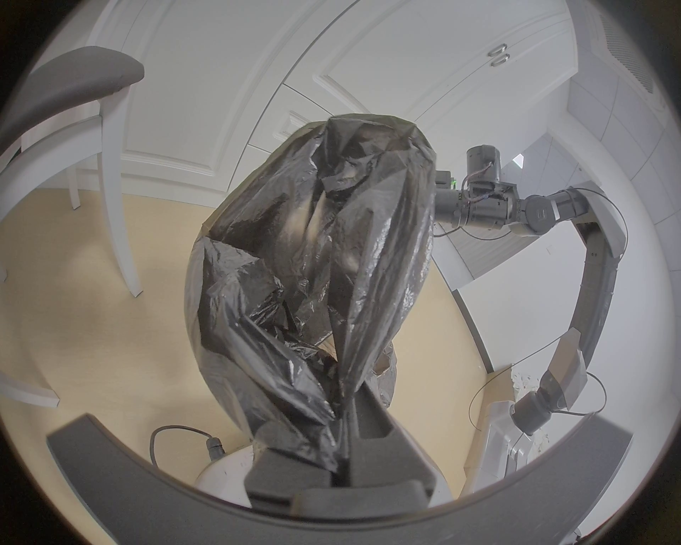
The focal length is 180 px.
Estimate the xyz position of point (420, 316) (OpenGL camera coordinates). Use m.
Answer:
(0.532, -0.287, -1.137)

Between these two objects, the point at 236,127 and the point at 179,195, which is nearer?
the point at 236,127

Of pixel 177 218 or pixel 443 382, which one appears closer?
pixel 177 218

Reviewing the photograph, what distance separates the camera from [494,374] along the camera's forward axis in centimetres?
152.1

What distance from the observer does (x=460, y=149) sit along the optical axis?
2.083 feet

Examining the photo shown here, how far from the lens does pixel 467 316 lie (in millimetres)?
1826

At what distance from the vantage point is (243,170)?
46.8 cm

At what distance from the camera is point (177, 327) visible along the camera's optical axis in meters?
0.321

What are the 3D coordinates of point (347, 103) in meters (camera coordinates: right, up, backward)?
(0.022, 0.461, -0.388)

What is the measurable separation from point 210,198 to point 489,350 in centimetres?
265.8

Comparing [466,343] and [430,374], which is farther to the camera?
[466,343]

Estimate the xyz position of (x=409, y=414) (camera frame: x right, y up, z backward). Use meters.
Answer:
(0.295, -0.597, -0.627)

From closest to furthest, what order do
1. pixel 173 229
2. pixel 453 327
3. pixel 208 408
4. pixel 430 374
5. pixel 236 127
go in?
pixel 208 408, pixel 236 127, pixel 173 229, pixel 430 374, pixel 453 327

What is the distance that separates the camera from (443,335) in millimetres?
1245

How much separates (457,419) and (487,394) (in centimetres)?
88.4

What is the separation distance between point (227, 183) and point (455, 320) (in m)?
2.019

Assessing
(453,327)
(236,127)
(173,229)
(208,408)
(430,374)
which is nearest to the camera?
(208,408)

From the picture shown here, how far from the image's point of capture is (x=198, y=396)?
0.277 metres

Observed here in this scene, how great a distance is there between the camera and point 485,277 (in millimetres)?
1718

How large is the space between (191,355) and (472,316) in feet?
7.824

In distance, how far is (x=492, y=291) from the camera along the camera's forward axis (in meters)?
1.661

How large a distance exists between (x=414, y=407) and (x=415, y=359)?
0.253 meters

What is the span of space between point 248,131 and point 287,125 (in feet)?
0.343
